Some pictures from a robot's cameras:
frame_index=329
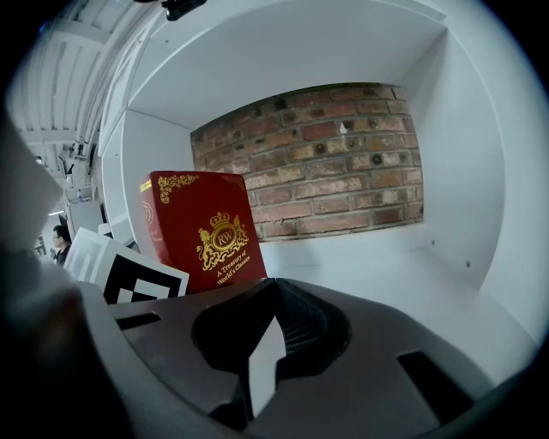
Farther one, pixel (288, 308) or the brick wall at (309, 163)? the brick wall at (309, 163)
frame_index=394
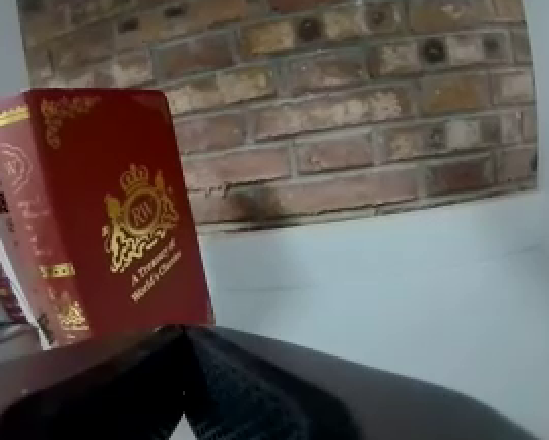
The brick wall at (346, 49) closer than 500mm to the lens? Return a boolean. true
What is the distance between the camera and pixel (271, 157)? 454mm
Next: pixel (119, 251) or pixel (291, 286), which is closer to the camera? pixel (119, 251)
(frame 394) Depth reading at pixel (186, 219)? 278mm
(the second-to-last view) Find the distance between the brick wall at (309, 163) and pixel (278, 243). 274mm
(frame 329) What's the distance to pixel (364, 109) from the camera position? 293mm
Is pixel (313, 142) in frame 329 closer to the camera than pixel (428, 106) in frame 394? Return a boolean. true
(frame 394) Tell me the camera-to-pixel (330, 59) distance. 408mm
